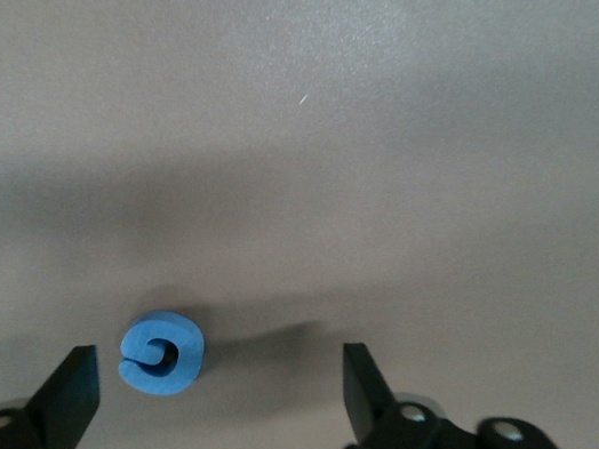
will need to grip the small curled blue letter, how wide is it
Roughly 0.031 meters.
